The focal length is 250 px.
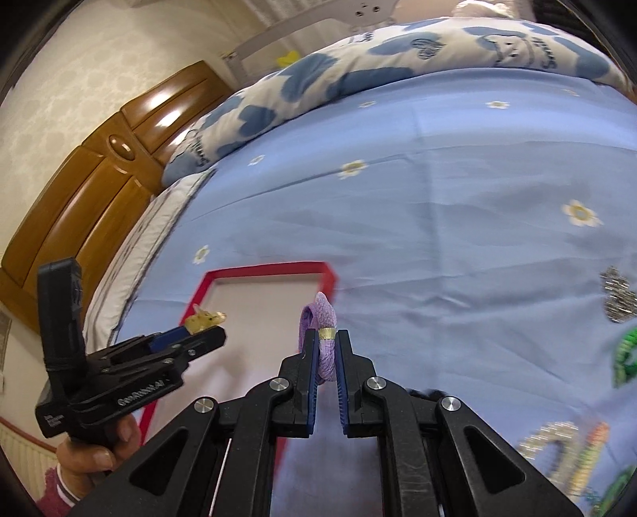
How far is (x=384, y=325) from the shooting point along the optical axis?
200 millimetres

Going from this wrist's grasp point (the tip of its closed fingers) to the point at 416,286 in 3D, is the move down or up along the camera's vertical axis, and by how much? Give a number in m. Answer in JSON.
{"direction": "up", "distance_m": 0.025}

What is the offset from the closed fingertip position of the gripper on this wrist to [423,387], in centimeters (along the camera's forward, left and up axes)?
(2.6, -7.2, -4.8)

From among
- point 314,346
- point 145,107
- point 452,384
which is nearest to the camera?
point 314,346

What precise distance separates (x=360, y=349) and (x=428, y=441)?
0.14 metres

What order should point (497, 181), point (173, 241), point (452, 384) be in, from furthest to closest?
point (173, 241) → point (497, 181) → point (452, 384)

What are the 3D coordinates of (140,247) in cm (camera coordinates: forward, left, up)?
(56.6, 53.6, 7.5)

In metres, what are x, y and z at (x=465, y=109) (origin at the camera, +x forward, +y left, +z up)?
(0.327, -0.266, 0.308)

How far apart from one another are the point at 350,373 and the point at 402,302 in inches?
5.40

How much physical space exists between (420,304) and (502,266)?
0.275 ft

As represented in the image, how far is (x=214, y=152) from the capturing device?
761 mm

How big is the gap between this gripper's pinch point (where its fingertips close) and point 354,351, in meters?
0.08

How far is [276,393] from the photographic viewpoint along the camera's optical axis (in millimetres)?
69

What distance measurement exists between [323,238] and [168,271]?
1.290ft

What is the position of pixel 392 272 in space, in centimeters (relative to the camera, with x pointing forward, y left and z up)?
(22.6, -6.5, 0.1)

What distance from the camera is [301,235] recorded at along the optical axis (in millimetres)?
321

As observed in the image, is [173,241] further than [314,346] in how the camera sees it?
Yes

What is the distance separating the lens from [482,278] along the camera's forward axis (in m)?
0.18

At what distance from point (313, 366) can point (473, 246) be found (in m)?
0.19

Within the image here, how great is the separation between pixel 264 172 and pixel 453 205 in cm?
41.8

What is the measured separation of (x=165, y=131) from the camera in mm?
912

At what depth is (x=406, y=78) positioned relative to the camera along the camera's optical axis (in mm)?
488

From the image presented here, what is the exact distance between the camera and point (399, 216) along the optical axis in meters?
0.26

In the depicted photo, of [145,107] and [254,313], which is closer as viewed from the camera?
[254,313]

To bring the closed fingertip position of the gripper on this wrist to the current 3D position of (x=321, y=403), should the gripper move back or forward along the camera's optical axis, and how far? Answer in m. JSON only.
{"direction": "forward", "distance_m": 0.051}

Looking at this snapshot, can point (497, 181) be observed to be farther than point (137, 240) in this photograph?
No

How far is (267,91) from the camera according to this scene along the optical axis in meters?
0.63
